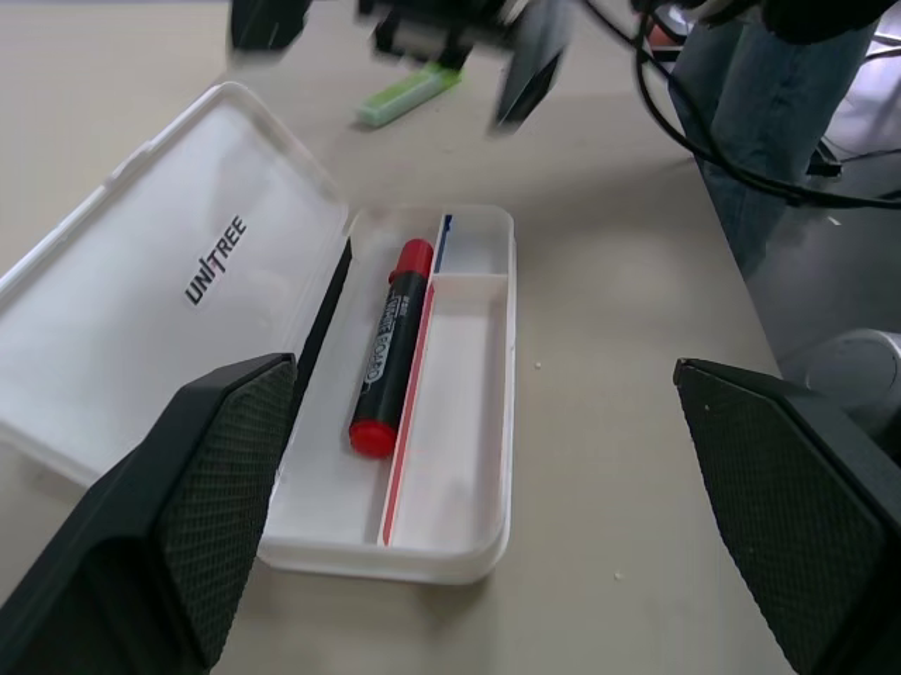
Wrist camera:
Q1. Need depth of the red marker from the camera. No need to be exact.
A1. 8 inches

